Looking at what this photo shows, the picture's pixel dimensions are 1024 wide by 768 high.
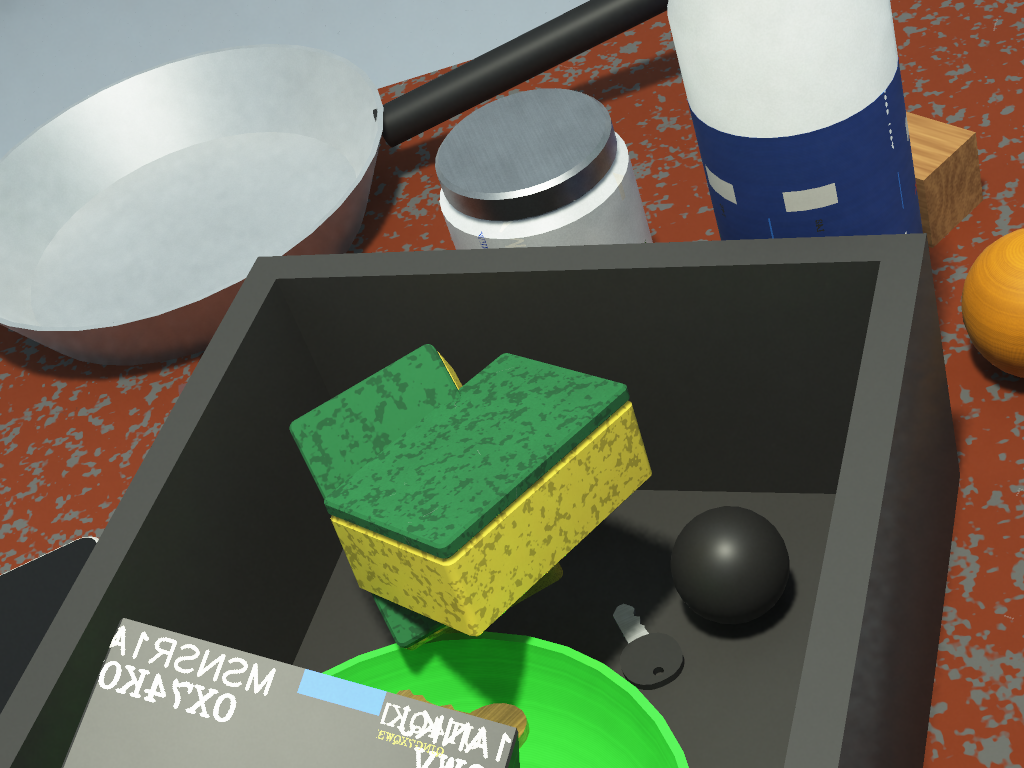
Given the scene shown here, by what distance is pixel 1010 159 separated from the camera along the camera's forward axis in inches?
31.26

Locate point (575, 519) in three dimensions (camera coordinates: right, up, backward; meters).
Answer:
(0.021, -0.045, -0.572)

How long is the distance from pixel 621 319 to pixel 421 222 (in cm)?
27.0

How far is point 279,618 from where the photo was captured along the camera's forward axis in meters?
0.670

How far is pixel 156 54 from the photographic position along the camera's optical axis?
105.14 inches

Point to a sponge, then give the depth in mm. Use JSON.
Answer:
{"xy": [490, 491], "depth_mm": 547}

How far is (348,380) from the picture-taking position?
27.54 inches

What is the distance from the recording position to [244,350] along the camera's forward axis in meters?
0.646

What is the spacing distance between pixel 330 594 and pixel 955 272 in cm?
30.1

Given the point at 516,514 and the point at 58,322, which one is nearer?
the point at 516,514

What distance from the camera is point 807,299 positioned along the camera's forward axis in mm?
603

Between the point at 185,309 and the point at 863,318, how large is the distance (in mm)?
344

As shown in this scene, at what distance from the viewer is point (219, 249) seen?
90.7 cm

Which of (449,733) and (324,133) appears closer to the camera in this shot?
(449,733)

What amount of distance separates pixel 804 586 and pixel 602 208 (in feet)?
0.601

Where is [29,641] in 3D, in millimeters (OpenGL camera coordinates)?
(-202, -108, -722)

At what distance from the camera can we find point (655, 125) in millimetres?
890

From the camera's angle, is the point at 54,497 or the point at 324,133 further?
the point at 324,133

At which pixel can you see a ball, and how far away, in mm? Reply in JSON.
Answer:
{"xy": [730, 565], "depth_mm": 608}
